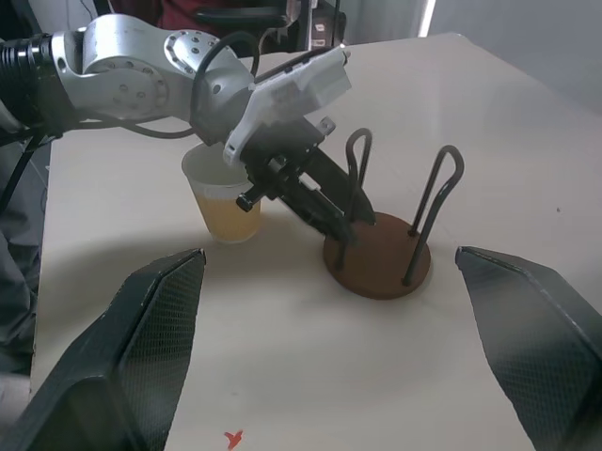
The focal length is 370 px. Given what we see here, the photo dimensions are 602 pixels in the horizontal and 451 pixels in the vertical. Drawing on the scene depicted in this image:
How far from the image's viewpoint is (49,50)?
251 mm

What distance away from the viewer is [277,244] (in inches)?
14.26

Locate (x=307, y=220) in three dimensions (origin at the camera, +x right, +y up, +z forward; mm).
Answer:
(8, 4, 300)

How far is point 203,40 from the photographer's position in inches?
10.67

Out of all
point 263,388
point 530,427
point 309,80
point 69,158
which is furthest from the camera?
point 69,158

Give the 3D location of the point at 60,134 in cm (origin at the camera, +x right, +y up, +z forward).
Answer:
(-18.4, 7.1, 28.8)

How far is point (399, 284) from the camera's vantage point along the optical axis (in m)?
0.332

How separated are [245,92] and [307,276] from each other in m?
0.167

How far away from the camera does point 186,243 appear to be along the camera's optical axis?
0.364 meters

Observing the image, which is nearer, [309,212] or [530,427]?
[530,427]

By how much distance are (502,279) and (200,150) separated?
0.292 metres

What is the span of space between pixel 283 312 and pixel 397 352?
0.097 m

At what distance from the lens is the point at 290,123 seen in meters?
0.242

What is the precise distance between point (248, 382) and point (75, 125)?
0.772 feet

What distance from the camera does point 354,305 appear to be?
32.1 centimetres

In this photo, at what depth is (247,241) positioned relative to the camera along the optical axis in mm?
365

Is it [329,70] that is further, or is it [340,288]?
[340,288]
